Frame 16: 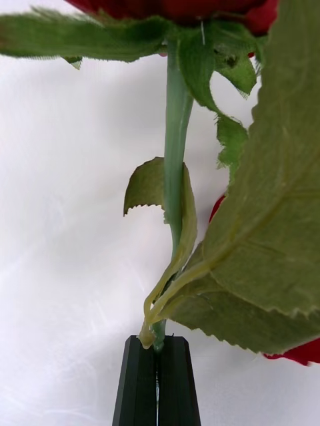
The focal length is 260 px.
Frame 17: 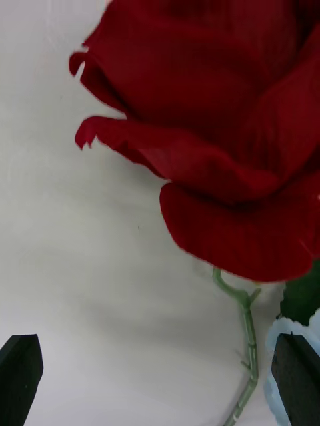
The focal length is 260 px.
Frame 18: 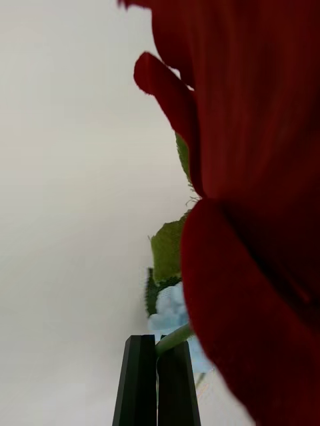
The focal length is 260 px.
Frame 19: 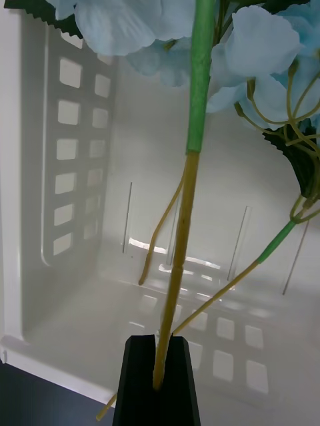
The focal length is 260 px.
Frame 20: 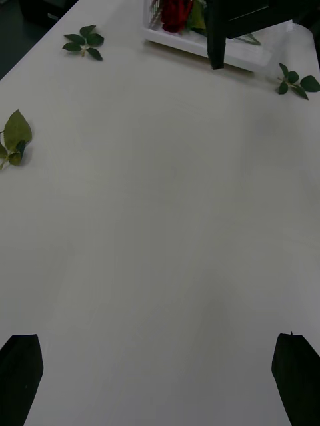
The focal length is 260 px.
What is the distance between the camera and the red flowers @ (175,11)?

665 mm from the camera.

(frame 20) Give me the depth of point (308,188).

508 mm from the camera.

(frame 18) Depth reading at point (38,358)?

Looks like 280 mm.

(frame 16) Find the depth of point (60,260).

About 128 mm from the camera.

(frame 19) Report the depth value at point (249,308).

Maybe 246 mm.

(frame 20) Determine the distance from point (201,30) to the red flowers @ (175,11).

I'd say 96 mm.

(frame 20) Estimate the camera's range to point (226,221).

436 mm, roughly.

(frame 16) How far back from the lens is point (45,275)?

128 mm.

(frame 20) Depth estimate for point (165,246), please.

Depth: 397 mm.

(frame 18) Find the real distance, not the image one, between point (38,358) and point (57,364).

Approximately 21 mm.

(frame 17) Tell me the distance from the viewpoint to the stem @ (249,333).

It's roughly 162 mm from the lens.

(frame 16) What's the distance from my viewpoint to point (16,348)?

Roughly 130 mm.

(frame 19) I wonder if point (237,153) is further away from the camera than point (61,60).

yep

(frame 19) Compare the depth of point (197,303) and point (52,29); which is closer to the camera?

point (52,29)

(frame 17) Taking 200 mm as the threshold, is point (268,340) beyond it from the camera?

nope

